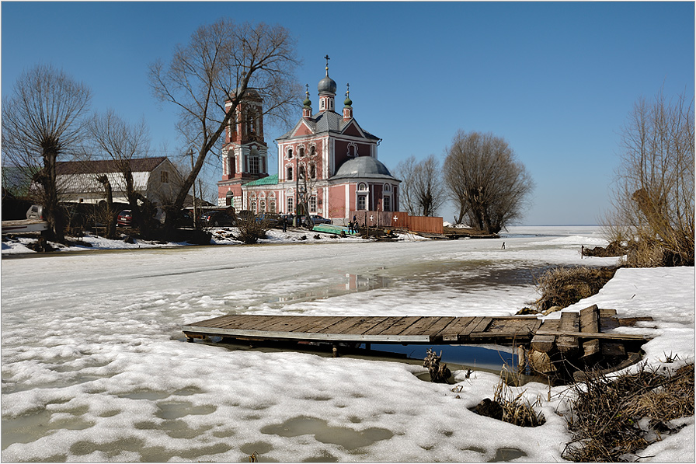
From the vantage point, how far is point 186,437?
3.78 meters

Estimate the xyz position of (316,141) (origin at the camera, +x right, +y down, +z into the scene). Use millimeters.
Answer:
(-3746, -10728, 59000)

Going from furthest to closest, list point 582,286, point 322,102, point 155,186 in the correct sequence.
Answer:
point 322,102
point 155,186
point 582,286

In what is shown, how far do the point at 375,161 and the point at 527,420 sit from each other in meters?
52.7

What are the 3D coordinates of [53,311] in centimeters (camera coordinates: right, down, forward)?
(-522, 140, 877)

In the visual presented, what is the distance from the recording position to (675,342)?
520 cm

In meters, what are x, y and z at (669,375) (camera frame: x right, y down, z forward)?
(2.75, 1.23, 4.23)

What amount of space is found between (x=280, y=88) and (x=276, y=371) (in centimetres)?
2988

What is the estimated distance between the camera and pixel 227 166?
6725cm

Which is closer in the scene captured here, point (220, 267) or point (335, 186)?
point (220, 267)

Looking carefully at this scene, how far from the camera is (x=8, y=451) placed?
11.9 feet

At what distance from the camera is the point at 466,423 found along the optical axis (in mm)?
4020

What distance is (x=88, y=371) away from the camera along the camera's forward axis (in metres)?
5.41

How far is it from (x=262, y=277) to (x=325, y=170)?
44.5 m

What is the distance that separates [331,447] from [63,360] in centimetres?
392

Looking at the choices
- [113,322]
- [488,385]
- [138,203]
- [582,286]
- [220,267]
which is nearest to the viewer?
[488,385]

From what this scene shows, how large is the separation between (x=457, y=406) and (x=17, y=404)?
3.96m

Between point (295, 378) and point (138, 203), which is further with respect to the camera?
point (138, 203)

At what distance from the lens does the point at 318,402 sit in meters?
4.49

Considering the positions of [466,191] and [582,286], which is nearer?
[582,286]

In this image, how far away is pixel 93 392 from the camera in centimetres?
477

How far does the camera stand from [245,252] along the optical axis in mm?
24031

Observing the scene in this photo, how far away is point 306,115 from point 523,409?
64.4 meters
